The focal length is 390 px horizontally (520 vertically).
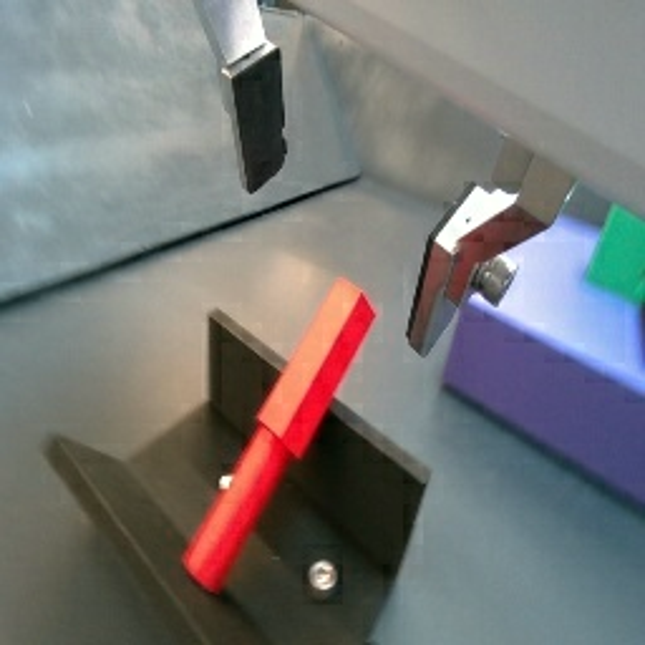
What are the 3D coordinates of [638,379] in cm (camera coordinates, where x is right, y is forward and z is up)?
(17.2, 20.7, -2.3)

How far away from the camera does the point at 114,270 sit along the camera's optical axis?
30.8cm

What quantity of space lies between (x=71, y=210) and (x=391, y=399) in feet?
0.841

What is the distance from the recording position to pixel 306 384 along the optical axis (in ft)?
0.485

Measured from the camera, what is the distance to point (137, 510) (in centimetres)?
14.7

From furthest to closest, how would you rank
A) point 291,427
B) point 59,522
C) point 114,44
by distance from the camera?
1. point 114,44
2. point 59,522
3. point 291,427

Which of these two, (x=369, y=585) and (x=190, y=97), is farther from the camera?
(x=190, y=97)

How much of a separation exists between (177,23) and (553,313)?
0.415m

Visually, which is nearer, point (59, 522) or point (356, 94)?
point (59, 522)

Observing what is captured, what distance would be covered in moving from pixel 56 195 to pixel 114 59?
12.5cm

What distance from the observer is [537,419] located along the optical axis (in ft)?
0.773

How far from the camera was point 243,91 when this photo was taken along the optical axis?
5.90 inches

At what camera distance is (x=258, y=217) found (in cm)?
42.6

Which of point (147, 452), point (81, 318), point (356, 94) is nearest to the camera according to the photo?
point (147, 452)

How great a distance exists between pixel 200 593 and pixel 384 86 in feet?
1.781

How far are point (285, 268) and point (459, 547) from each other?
0.227m

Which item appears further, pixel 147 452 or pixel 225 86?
pixel 147 452

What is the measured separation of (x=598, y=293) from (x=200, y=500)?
0.940 ft

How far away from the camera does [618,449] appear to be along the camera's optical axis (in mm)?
214

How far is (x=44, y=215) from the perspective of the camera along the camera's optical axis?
27.9 cm

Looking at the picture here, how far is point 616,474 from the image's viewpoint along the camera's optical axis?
21.8cm

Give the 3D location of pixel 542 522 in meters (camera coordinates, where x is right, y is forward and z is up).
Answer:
(0.119, 0.204, -0.079)

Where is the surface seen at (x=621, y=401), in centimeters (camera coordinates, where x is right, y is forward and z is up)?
(16.3, 20.8, -3.2)
